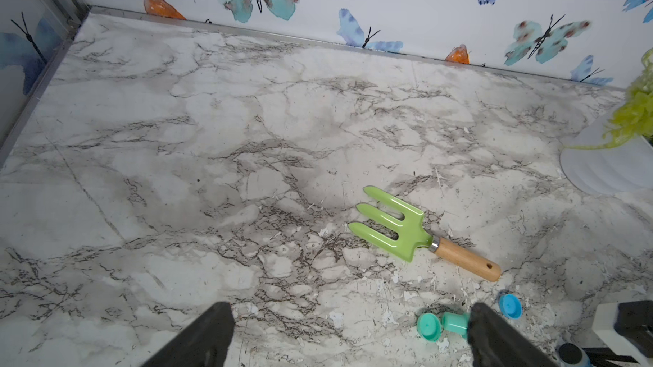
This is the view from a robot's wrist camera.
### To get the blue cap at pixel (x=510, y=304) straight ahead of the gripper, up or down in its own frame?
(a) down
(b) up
(a) down

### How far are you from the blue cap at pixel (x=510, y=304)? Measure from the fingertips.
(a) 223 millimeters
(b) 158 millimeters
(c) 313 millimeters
(c) 313 millimeters

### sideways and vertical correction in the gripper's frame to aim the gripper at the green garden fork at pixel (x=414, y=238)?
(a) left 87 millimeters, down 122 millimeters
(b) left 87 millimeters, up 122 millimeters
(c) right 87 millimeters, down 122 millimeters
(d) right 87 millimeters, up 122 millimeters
(c) right 87 millimeters, down 122 millimeters

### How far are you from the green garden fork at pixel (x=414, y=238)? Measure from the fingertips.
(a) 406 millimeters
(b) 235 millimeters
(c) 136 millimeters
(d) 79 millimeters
(b) 235 millimeters

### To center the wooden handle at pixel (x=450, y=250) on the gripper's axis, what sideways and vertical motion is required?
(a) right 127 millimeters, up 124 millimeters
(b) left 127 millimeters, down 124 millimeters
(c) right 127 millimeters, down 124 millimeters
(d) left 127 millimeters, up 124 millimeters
(c) right 127 millimeters, down 124 millimeters

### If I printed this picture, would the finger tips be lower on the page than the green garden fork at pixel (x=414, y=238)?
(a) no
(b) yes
(b) yes

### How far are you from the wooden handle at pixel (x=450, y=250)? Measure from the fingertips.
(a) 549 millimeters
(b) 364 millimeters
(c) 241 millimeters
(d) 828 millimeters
(c) 241 millimeters

